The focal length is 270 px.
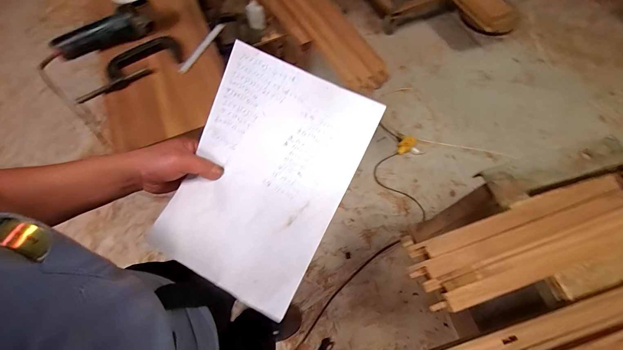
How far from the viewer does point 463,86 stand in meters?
1.734

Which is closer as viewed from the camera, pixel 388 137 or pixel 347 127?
pixel 347 127

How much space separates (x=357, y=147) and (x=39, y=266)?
31.9 cm

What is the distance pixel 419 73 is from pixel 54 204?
1902 millimetres

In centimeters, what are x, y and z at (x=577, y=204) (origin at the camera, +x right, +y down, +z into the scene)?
(58.1, 6.6, 60.0)

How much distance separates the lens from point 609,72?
71.01 inches

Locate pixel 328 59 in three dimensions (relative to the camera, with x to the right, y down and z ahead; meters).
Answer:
(0.068, -0.450, 1.068)

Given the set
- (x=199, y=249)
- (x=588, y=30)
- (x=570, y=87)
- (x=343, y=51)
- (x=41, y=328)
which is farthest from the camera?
(x=588, y=30)

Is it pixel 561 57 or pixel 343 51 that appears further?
pixel 561 57

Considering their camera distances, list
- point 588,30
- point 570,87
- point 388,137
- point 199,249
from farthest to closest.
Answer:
point 588,30, point 570,87, point 388,137, point 199,249

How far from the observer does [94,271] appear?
268 mm

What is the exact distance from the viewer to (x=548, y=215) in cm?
59.1

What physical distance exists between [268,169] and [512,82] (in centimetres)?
198.2

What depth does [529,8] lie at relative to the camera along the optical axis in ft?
6.198

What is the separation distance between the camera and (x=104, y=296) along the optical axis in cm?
25.9

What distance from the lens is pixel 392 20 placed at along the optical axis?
180.4cm

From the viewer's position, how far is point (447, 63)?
176.3 centimetres

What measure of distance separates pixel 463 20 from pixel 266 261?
2.223 m

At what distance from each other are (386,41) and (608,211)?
59.45 inches

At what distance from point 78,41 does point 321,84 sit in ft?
2.352

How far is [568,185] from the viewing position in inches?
24.59

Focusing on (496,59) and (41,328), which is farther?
(496,59)

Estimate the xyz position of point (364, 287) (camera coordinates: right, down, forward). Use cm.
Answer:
(24.2, 51.8, 125.9)
